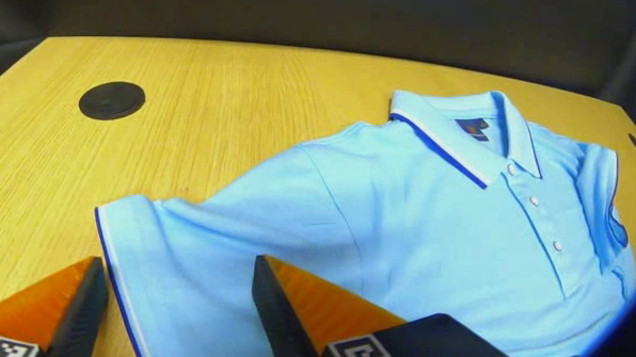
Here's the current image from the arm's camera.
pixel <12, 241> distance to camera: 12.4 centimetres
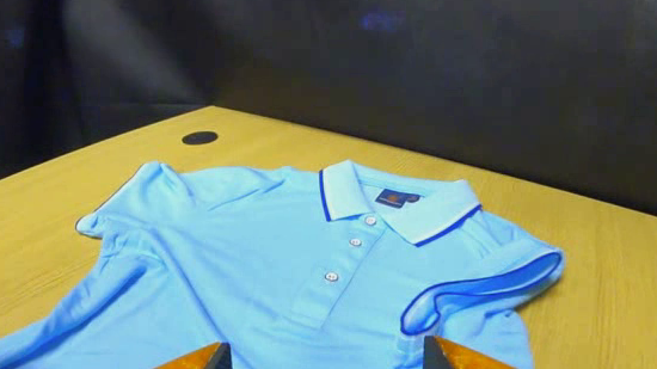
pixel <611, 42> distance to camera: 30.6 centimetres
